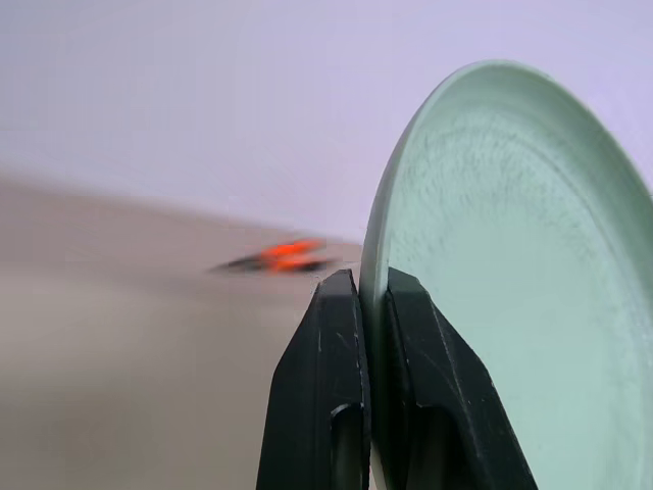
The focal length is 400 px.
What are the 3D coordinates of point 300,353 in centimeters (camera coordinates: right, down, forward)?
(-0.4, 1.8, 6.7)

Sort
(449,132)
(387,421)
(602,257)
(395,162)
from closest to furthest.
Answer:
1. (387,421)
2. (395,162)
3. (449,132)
4. (602,257)

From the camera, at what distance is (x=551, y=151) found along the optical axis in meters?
0.19

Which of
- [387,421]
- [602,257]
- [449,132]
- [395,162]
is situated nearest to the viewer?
[387,421]

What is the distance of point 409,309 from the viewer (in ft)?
0.24

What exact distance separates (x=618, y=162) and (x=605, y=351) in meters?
0.10

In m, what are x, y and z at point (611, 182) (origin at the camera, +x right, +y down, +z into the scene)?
(0.144, -0.033, 0.200)

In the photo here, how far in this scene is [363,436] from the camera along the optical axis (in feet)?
0.20

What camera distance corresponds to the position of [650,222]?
20.2 cm

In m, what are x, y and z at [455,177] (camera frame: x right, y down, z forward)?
(0.046, -0.025, 0.144)

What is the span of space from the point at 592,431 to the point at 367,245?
0.458ft

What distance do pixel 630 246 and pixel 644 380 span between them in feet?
0.21

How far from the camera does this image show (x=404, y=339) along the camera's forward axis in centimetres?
6.9

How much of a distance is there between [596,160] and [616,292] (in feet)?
0.21

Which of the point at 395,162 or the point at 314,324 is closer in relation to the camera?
the point at 314,324

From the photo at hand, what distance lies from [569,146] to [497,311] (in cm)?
10.3

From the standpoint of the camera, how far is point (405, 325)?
71mm

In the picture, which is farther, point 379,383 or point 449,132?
point 449,132

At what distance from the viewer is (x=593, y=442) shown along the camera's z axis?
0.15 meters

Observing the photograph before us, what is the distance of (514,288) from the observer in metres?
0.15

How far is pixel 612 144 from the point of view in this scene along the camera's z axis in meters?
0.20

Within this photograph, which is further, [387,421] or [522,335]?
[522,335]
